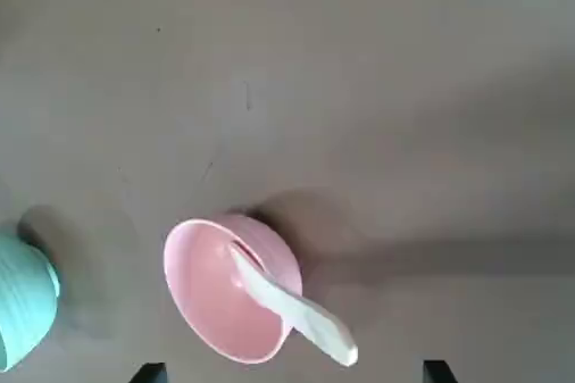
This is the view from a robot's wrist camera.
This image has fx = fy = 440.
Teleop check — nudging the hand 10 in forward, would it still be short of the pink bowl at pixel (x=244, y=332)? Answer yes or no.
no
Robot, how far forward along the tool axis is the spoon at pixel (x=313, y=321) from your fingertips in inches?
2.6
How far is the pink bowl at pixel (x=244, y=332) displaced sideways from the gripper fingers in inches?
left 2.2
